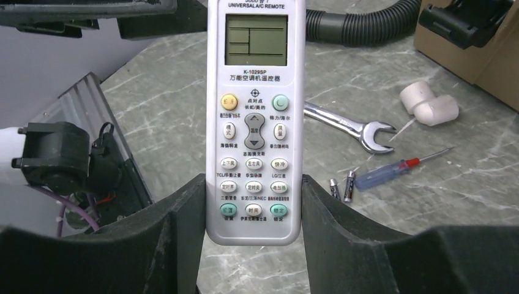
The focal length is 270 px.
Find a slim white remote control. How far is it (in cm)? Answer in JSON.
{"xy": [254, 27], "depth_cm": 13.0}
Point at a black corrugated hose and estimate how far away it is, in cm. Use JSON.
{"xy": [366, 29], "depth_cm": 40.8}
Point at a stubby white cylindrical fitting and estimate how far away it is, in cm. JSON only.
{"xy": [417, 93], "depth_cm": 34.4}
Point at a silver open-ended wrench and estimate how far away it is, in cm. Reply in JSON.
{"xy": [361, 131], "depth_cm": 37.5}
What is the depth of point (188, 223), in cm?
10.4
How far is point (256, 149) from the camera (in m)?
0.13
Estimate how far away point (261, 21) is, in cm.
13.0
